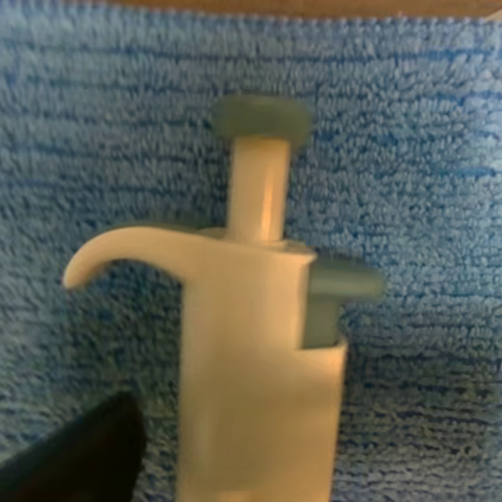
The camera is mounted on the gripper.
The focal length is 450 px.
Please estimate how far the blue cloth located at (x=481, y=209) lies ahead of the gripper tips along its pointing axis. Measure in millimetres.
Roughly 24 mm.

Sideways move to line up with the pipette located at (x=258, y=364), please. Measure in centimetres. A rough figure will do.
1 cm to the left.

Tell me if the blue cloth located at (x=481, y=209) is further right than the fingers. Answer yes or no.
Yes.

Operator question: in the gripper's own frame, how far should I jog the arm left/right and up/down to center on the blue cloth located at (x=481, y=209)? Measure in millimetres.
34 mm to the right / 39 mm up.

